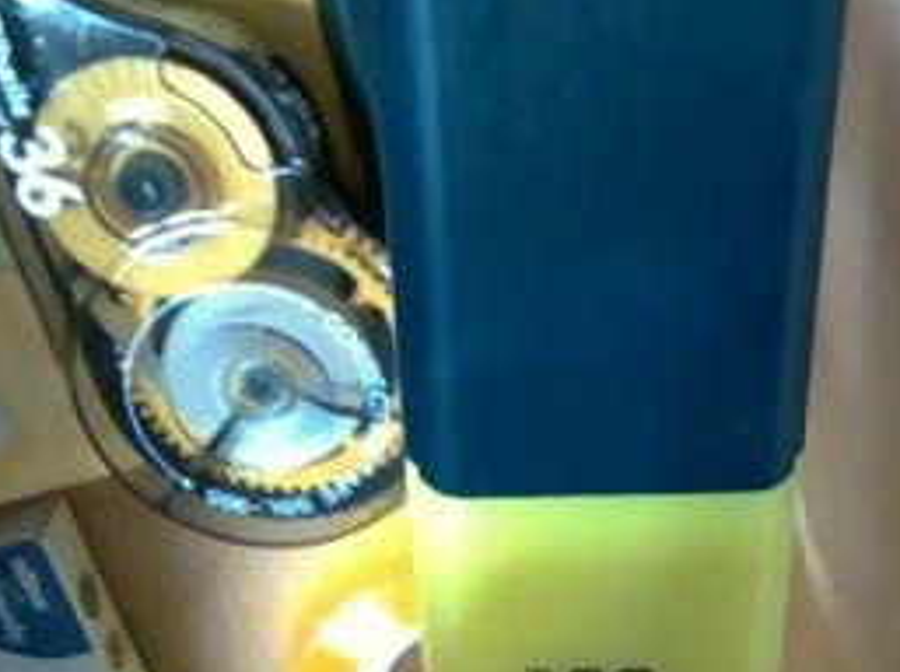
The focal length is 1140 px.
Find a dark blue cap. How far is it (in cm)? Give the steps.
Pixel: (607, 15)
Edge pixels: (386, 178), (824, 178)
Span in pixels = 824 - 386 = 438 px
Physical span ≈ 2.4 cm
Distance = focal length × physical span / span in pixels = 1140 × 2.4 / 438 = 6.2 cm
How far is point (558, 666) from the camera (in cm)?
7.3
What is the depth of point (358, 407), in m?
0.150
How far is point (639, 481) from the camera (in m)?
0.068
